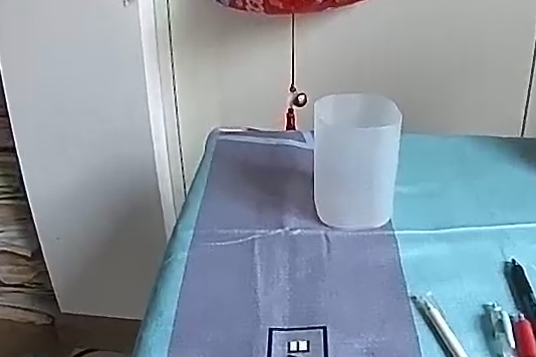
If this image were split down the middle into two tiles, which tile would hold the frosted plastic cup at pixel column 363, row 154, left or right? right
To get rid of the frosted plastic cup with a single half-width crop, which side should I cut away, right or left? right
